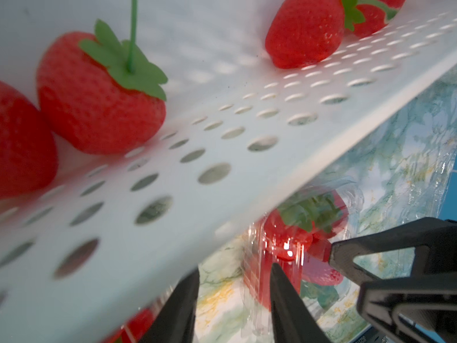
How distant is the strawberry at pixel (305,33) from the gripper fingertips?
4.7 inches
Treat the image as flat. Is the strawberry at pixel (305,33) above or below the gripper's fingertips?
above
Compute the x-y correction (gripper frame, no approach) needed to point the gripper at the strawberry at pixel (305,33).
right 1.5 inches, up 3.9 inches
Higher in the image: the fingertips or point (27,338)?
the fingertips
